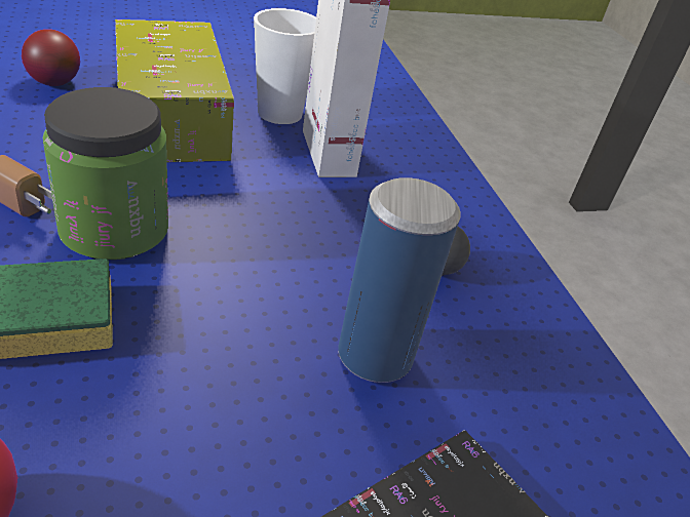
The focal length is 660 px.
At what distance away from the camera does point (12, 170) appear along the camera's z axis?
0.502 meters

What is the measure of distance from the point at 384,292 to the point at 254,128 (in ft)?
1.148

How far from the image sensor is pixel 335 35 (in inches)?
21.71

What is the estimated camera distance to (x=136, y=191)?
461mm

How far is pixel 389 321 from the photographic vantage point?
1.318 feet

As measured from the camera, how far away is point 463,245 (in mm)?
517

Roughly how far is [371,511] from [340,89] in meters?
0.356

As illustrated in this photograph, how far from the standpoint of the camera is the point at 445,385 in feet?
1.478

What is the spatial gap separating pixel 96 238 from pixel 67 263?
0.034 m

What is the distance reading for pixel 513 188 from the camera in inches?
89.34

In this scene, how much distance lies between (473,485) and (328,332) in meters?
0.147

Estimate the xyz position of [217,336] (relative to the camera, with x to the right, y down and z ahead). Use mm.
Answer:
(-88, 54, 452)

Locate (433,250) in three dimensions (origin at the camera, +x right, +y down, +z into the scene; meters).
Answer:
(0.050, -0.004, 0.370)

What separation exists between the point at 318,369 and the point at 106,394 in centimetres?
13.7

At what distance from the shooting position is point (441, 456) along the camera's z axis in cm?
39.2

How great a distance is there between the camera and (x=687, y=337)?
1.800 meters

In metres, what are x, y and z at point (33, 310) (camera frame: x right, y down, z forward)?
(-0.197, 0.033, 0.410)
